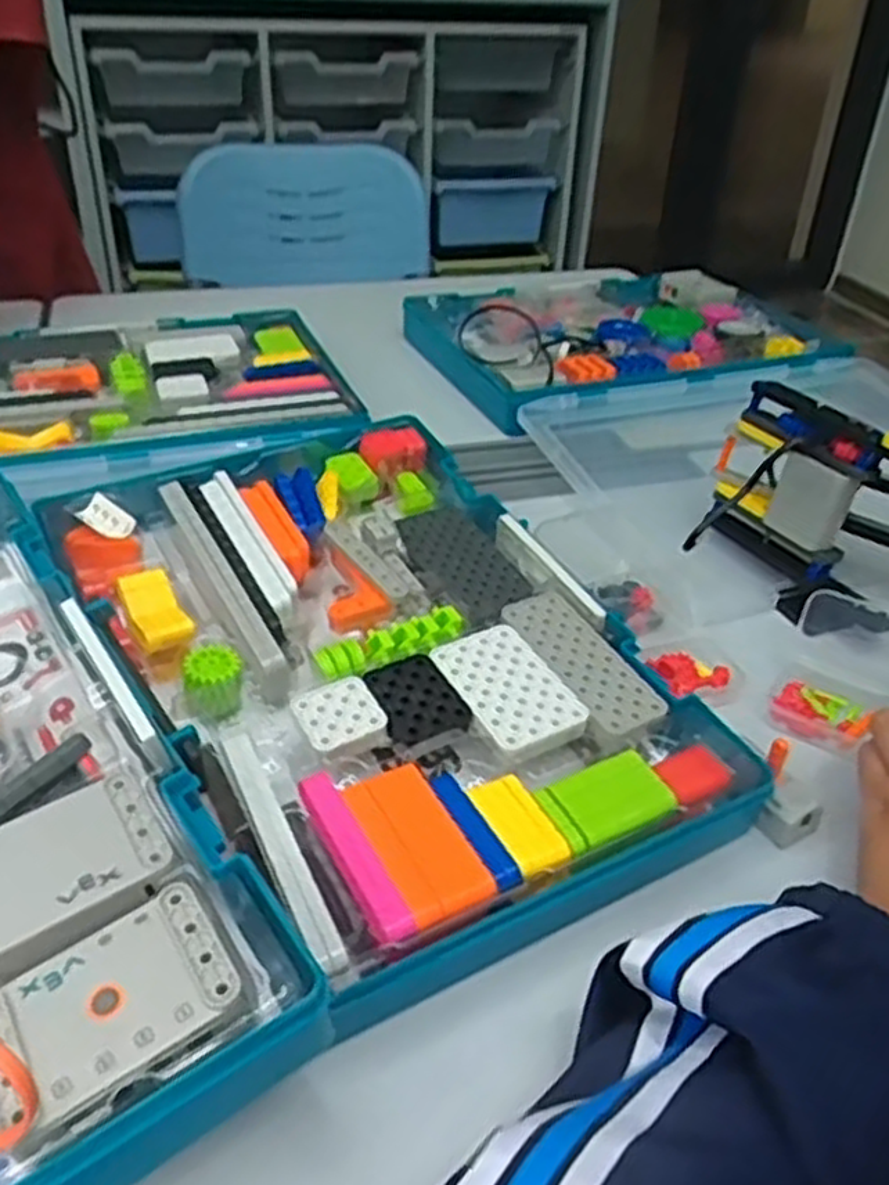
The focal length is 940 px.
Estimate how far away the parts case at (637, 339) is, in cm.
91.3
